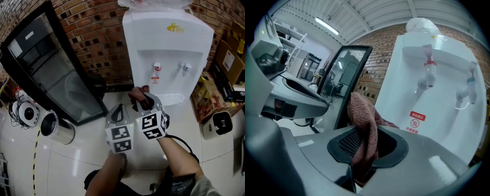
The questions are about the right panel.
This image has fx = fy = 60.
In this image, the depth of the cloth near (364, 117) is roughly 7.6 cm.
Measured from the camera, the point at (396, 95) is 12.3 cm away.
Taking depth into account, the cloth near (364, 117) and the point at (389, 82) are 9.1 cm apart.
